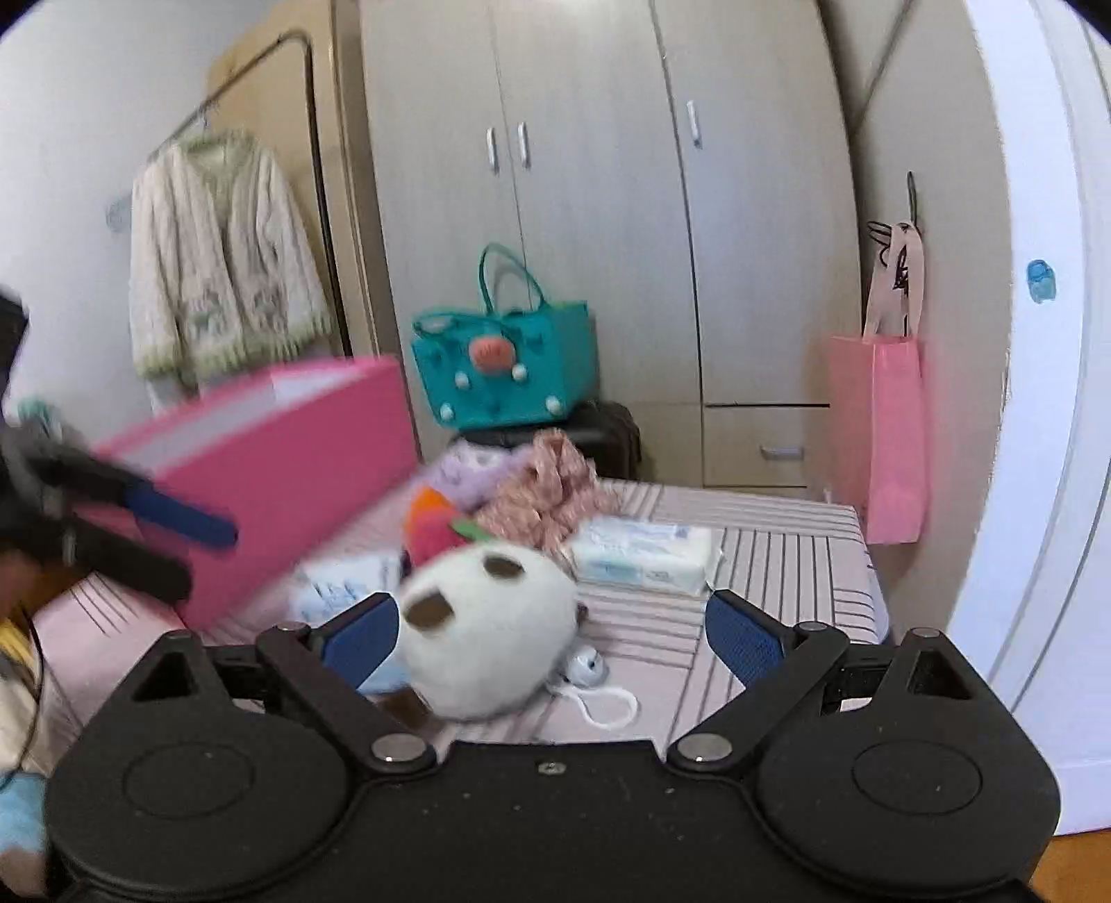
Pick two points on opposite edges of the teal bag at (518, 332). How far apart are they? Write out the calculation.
Physical size ≈ 35.5 cm
Endpoints: (411, 343), (591, 326)
Size in the image = √((591 - 411)² + (343 - 326)²) = 181 px
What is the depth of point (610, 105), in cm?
82.8
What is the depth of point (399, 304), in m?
1.152
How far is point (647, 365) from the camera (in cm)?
104.6
